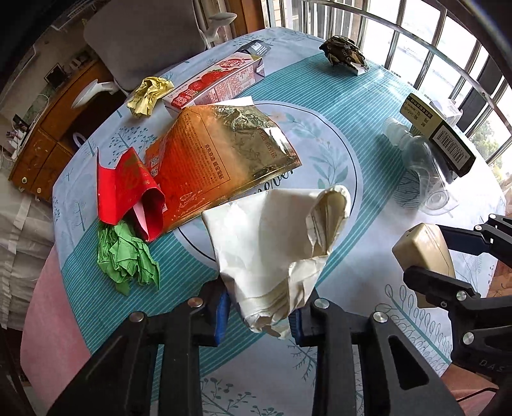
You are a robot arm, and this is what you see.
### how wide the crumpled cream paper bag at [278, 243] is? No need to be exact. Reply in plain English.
It's about 52 mm across.

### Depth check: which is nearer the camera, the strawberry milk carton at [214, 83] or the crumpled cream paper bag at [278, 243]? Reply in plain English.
The crumpled cream paper bag is nearer the lens.

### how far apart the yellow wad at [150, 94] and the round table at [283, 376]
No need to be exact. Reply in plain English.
About 385 mm, straight-line.

